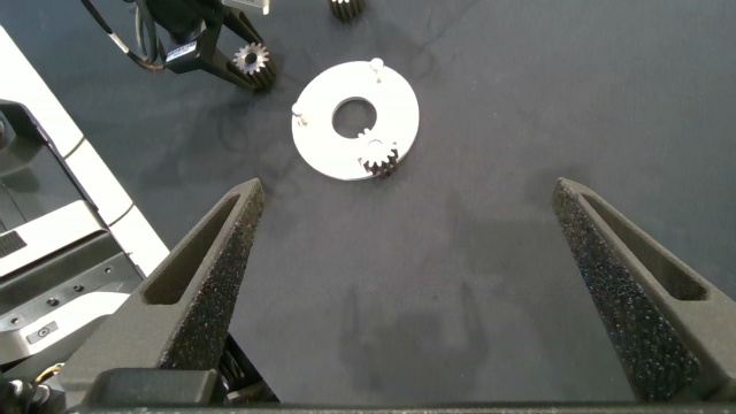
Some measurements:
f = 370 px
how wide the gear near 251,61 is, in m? 0.031
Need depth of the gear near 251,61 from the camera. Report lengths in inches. 16.2
